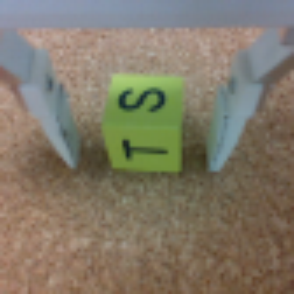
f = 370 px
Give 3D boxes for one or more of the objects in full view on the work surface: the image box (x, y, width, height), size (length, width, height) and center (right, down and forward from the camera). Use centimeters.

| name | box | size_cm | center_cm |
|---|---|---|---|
| yellow-green letter cube | [102, 74, 80, 98] | [3.5, 3.3, 3.4] | [-0.1, -1.0, 17.8] |

